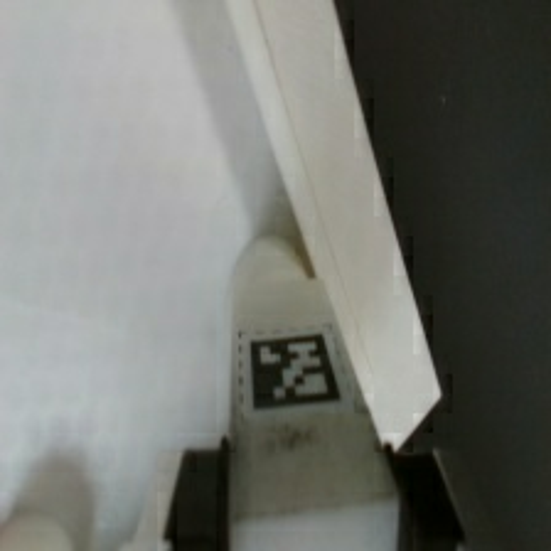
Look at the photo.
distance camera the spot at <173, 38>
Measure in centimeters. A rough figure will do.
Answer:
About 14 cm.
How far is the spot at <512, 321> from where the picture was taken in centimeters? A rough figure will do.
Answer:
About 18 cm.
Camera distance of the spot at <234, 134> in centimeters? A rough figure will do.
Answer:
About 14 cm.
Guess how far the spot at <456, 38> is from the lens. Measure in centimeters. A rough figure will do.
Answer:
About 15 cm.
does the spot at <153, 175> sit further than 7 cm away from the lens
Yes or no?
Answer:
Yes.
